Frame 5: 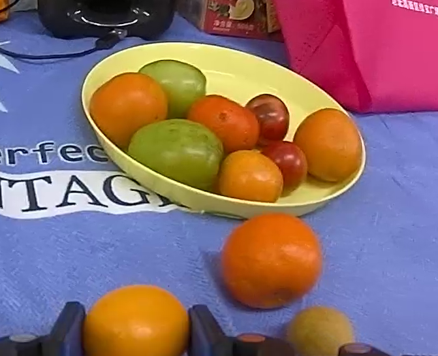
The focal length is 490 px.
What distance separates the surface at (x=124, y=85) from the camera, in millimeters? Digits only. 260
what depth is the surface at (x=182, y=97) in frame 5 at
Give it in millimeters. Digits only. 284
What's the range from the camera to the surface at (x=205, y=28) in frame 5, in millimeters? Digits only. 450
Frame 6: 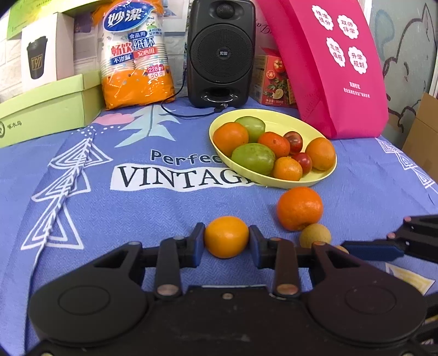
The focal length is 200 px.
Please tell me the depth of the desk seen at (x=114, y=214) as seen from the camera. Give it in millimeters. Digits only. 159
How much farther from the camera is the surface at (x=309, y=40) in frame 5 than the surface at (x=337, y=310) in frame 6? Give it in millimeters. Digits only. 334
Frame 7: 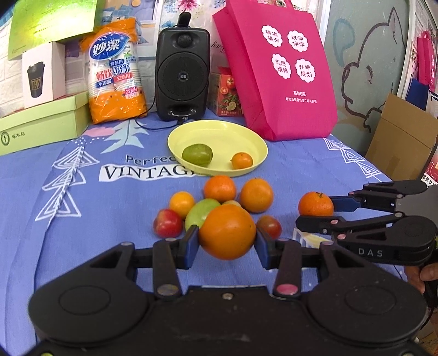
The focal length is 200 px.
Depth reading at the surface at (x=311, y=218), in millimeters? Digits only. 190
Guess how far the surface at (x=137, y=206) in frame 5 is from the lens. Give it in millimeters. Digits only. 236
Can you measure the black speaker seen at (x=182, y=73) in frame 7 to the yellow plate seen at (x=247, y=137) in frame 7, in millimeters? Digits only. 208
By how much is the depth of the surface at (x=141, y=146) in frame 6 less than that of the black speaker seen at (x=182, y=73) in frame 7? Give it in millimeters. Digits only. 162
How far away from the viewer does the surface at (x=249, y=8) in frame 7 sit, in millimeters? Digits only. 393
